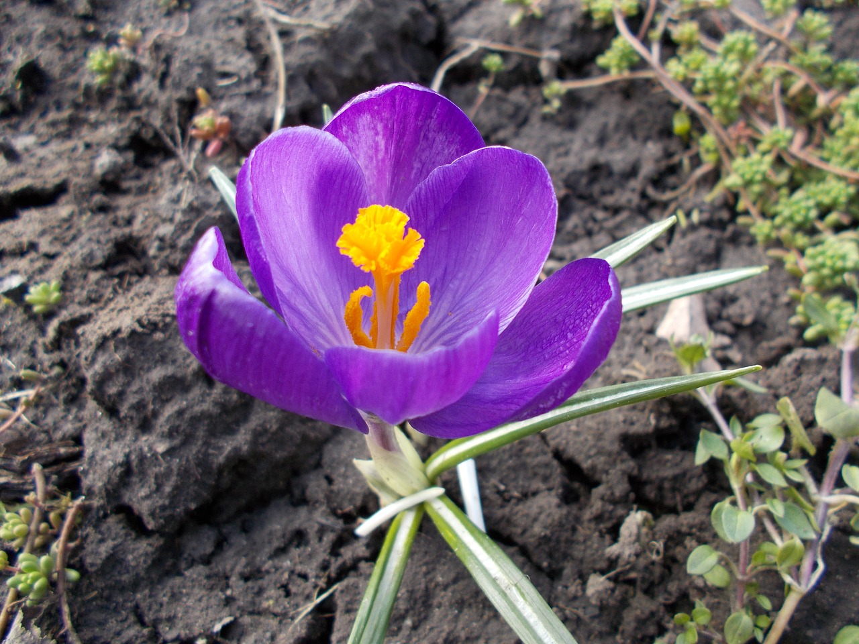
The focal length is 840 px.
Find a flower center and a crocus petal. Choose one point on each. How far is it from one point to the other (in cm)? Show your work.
Flower center: at (385, 266), depth ≈ 13.2 cm
Crocus petal: at (302, 227), depth ≈ 14.0 cm
Offset across the image ≈ 1.6 cm
Depth offset = 14.0 − 13.2 = 0.8 cm
Total distance = √(offset across the image² + depth offset²) = √(1.6² + 0.8²) = 1.8 cm
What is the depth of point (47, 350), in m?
0.173
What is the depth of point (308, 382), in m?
0.118
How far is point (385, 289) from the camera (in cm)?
13.7
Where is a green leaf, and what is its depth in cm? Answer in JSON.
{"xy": [573, 411], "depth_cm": 13.7}
